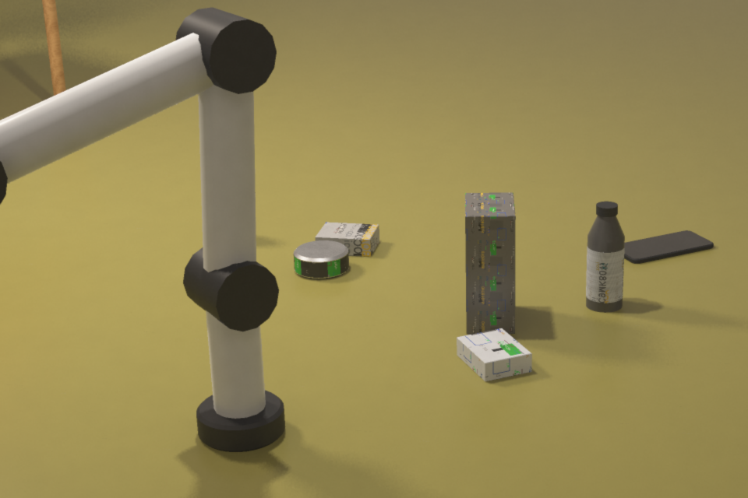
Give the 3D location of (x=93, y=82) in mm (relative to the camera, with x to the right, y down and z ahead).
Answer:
(-289, -172, 1401)

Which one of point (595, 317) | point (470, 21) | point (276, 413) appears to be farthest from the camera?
point (470, 21)

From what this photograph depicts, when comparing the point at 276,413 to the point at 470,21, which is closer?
the point at 276,413

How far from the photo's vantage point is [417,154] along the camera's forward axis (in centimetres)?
265.3

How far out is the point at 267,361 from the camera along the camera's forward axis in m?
1.809

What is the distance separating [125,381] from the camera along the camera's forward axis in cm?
176.7

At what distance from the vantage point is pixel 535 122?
111.60 inches

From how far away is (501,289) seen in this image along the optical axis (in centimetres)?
184.0

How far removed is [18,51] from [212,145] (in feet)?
7.666

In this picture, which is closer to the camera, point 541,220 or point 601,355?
point 601,355

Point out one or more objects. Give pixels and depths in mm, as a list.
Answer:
- phone (665, 247): 2126 mm
- bottle (605, 261): 1891 mm

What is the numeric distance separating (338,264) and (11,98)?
1.412m

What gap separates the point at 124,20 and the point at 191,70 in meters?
2.662

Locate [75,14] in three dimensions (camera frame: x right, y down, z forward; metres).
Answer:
(-0.901, -0.710, 4.100)

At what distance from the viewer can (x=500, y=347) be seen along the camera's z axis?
1762 millimetres

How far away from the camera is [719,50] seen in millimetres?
3378

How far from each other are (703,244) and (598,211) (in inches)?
12.73

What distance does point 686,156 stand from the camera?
2.581 metres
